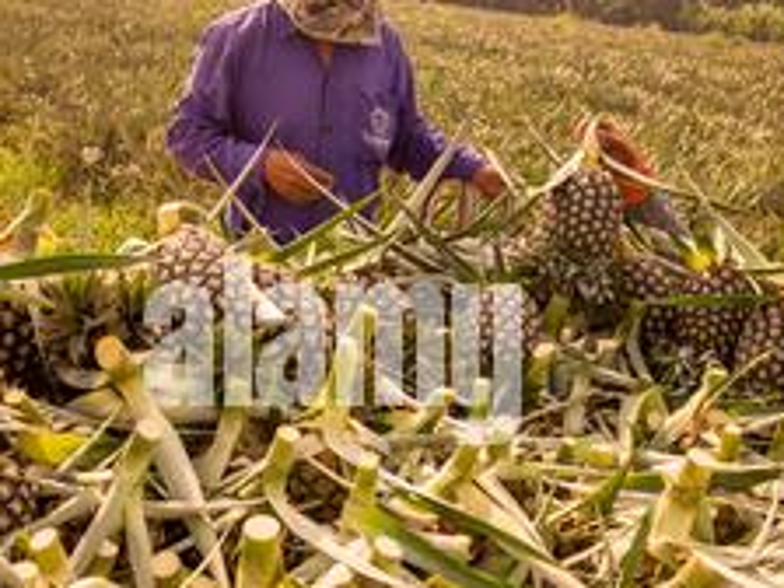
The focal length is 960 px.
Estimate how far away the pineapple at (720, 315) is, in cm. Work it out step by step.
Endpoints: (731, 266), (696, 354)
Physical size ≈ 19.1 cm
Apparent size = √((731 - 696)² + (354 - 266)²) = 95 px
Distance from the camera = focal length × physical size / apparent size = 960 × 19.1 / 95 = 193.0 cm
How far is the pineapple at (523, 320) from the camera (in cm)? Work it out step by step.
Endpoints: (490, 286), (490, 371)
Physical size ≈ 14.7 cm
Apparent size = 371 - 286 = 85 px
Distance from the camera = focal length × physical size / apparent size = 960 × 14.7 / 85 = 166.0 cm
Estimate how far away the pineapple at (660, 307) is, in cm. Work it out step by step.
Endpoints: (649, 253), (650, 350)
Physical size ≈ 20.0 cm
Apparent size = √((650 - 649)² + (350 - 253)²) = 97 px
Distance from the camera = focal length × physical size / apparent size = 960 × 20.0 / 97 = 197.9 cm
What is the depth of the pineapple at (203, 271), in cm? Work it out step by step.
Endpoints: (152, 250), (255, 294)
Physical size ≈ 16.3 cm
Apparent size = √((255 - 152)² + (294 - 250)²) = 112 px
Distance from the camera = focal length × physical size / apparent size = 960 × 16.3 / 112 = 139.7 cm
